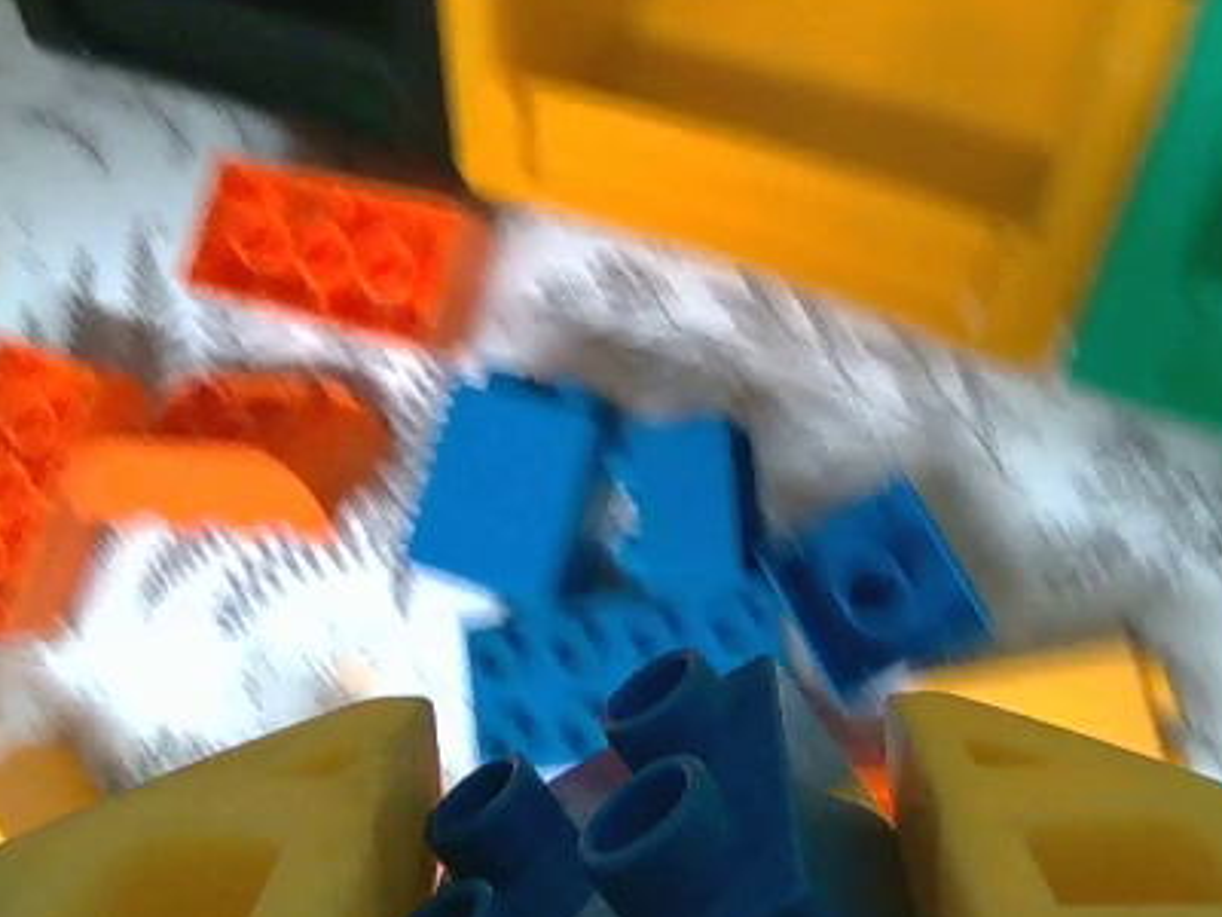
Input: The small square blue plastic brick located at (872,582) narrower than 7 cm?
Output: Yes.
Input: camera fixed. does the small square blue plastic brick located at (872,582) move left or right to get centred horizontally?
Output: Left.
